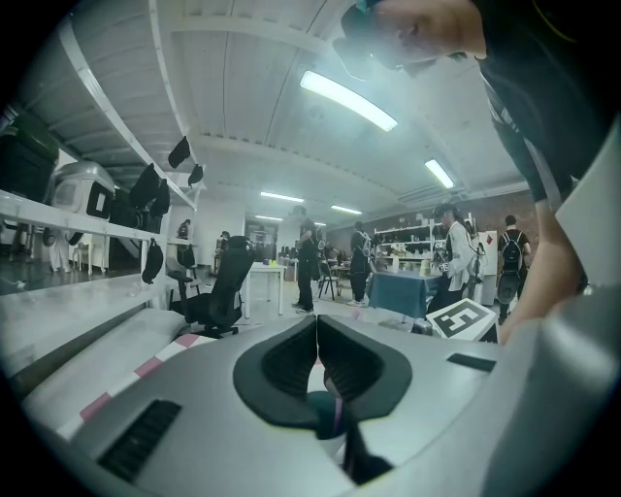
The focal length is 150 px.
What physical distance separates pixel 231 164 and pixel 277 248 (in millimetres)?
2767

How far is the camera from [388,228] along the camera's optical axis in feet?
14.20

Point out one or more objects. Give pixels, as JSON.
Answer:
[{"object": "cup", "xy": [323, 414]}]

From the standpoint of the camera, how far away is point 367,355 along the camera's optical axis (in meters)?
0.06

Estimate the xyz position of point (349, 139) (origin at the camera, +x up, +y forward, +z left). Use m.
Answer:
(1.783, 2.074, -0.617)

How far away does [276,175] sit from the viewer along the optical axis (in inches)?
130.65

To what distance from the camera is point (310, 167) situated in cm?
278.2

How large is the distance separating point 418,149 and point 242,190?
14.834 ft

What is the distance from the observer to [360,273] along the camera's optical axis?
8.746ft

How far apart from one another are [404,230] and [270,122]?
419.5 cm

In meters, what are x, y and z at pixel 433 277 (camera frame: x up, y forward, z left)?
(-0.283, 1.119, -1.117)

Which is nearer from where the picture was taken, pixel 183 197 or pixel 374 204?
pixel 183 197

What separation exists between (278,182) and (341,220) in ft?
7.65

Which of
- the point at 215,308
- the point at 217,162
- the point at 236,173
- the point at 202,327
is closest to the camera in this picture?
the point at 215,308

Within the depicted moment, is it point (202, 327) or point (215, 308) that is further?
point (202, 327)

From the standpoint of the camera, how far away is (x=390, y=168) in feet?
8.89

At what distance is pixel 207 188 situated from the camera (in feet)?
12.00

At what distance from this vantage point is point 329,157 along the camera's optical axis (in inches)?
103.47
